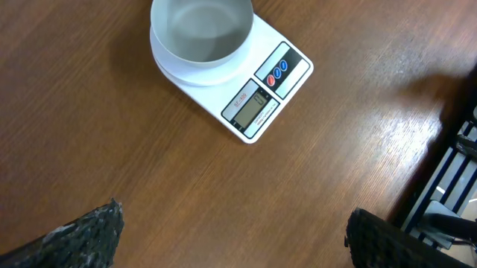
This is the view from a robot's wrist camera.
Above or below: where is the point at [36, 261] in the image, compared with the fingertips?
below
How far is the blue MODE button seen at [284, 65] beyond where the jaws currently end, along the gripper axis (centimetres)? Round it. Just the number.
28
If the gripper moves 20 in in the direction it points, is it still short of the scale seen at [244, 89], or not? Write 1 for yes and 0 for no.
0
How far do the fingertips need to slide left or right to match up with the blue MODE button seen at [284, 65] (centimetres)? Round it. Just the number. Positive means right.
+7
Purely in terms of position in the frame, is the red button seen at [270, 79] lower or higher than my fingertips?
higher
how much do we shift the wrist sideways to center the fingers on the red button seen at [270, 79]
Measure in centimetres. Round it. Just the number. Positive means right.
+5
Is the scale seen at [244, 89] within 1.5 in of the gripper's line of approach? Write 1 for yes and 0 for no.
1
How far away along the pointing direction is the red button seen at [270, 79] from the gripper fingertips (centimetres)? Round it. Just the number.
27
